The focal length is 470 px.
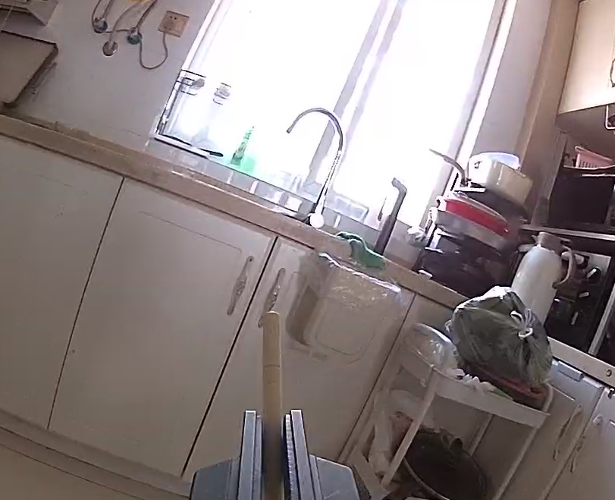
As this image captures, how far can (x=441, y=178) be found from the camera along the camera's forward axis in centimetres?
173.5

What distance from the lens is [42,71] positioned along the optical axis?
4.472 ft

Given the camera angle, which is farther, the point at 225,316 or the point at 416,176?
the point at 416,176

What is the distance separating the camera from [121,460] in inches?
41.11

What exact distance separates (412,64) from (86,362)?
61.92 inches

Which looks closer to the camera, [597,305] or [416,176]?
[597,305]

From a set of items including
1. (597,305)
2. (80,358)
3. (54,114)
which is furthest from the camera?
(54,114)

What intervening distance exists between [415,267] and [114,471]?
47.34 inches

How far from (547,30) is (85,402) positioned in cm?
227.7

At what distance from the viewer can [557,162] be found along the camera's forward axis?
1.352 m

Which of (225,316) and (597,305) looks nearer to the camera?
(225,316)

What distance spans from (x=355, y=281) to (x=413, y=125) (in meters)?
1.022

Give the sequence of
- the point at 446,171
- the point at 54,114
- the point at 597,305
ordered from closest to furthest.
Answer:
1. the point at 597,305
2. the point at 54,114
3. the point at 446,171

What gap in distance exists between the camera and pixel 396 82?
173.1 centimetres

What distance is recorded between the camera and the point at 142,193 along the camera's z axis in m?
0.996

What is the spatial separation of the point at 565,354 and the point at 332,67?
1.260m

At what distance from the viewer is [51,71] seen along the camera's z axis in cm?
138.1

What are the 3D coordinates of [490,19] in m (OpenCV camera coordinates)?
(0.834, -1.055, 1.816)

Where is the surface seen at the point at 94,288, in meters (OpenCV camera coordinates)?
(-0.487, 0.081, 0.991)

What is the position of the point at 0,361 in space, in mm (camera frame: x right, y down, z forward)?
(-763, 260, 958)

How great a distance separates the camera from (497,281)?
1.507m

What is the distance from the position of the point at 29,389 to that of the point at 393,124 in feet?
4.961

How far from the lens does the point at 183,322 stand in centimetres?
103.7
